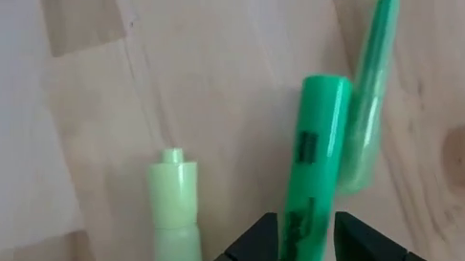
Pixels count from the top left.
**Question:** The pale green highlighter seen at (173, 214): nearer than 7.2 cm to the end effector's fingertips?
A: Yes B: No
**Answer:** A

**Question:** Is the fingertip distance to the thin green marker seen at (369, 86) shorter than 11 cm?
A: No B: Yes
**Answer:** B

**Question:** what move, relative to the hand itself, reaches the bright green highlighter seen at (312, 162)
A: right by 0 cm, up by 2 cm, forward by 1 cm B: right by 0 cm, down by 2 cm, forward by 1 cm
**Answer:** A

